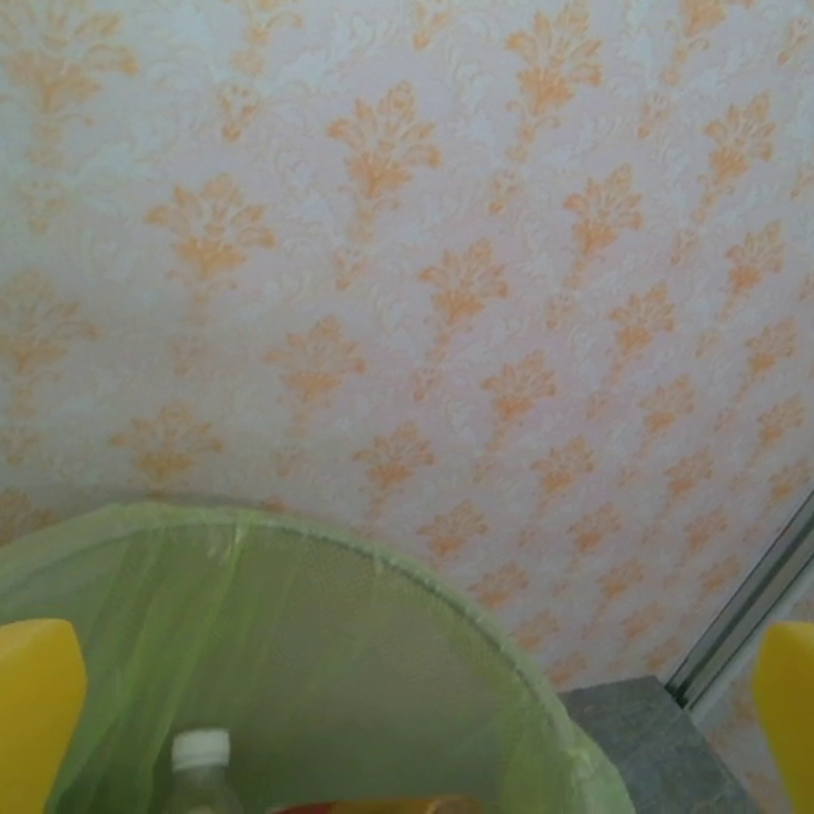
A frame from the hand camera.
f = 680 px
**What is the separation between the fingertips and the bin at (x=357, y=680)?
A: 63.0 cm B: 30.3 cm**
B: 30.3 cm

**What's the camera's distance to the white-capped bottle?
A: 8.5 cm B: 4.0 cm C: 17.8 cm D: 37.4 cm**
D: 37.4 cm

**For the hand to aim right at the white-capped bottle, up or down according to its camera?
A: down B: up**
A: down

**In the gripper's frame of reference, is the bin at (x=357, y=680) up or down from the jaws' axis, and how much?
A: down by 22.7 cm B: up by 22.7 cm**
A: down by 22.7 cm

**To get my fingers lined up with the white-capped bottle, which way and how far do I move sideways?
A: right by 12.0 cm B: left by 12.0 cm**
B: left by 12.0 cm

